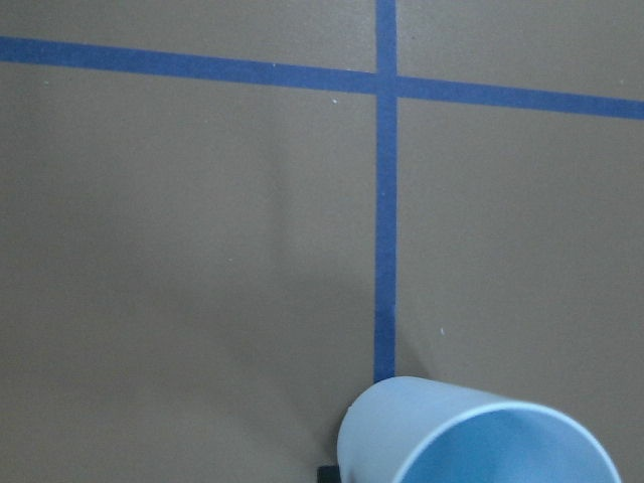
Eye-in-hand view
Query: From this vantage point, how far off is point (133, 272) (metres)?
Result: The depth is 0.188 m.
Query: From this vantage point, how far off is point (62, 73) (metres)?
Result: The depth is 0.186 m.
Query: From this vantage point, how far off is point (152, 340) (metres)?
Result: The depth is 0.189 m.
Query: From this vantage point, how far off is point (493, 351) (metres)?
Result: The depth is 0.220 m.
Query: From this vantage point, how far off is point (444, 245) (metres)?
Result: The depth is 0.217 m.
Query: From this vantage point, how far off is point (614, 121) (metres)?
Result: The depth is 0.240 m.
